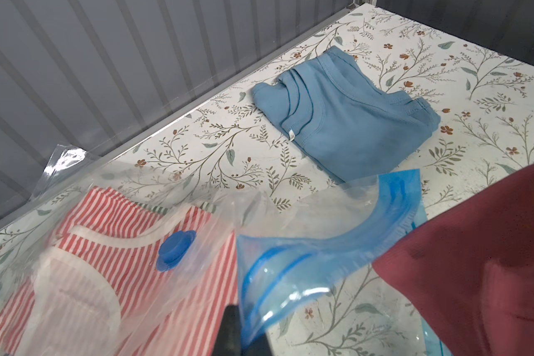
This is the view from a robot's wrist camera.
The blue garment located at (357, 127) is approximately 22.9 centimeters in width.
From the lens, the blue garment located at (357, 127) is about 41.9 centimeters away.
